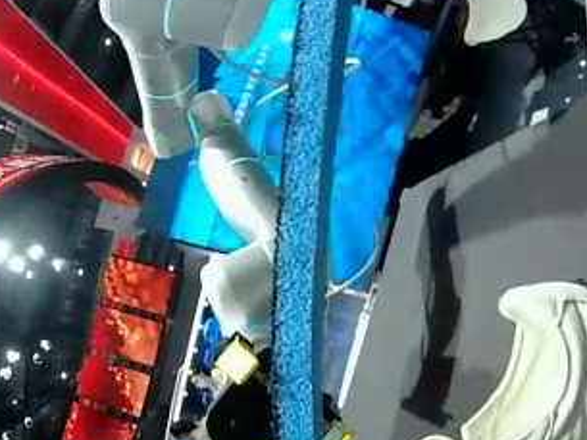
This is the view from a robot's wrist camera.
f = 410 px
I need to know which is nearer the camera, the insole at (303, 235) or point (537, 143).
insole at (303, 235)
At what distance from the camera does point (62, 227) appear in m? Number only.
5.7
Point (170, 220): less than 1.6 m from camera? Write 1 for yes and 0 for no.
0
Not the pixel distance, the real one: how far is point (62, 227) from point (43, 223) in m? Number only.
0.5
What is the distance between the camera and point (439, 4) in m? Number only.
3.4
